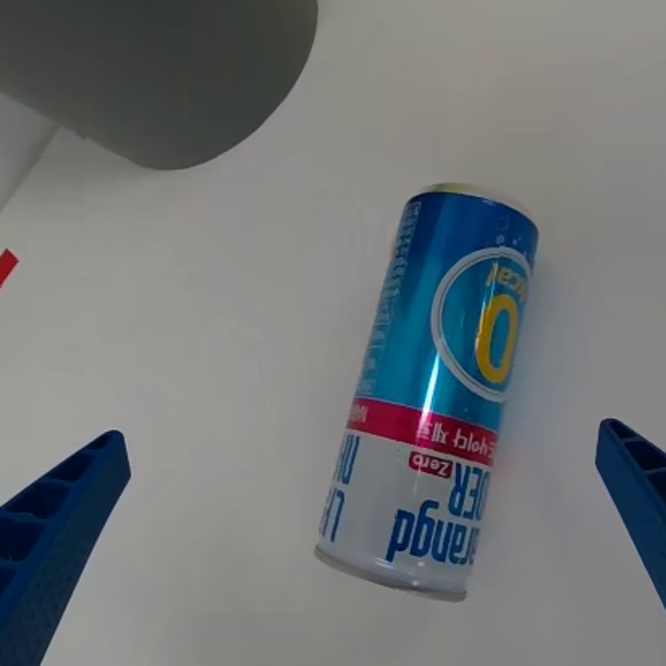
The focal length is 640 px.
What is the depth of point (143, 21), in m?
0.268
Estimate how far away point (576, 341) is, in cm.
23.6
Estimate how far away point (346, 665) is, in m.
0.229
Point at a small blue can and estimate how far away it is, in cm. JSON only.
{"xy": [443, 390], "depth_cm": 20.3}
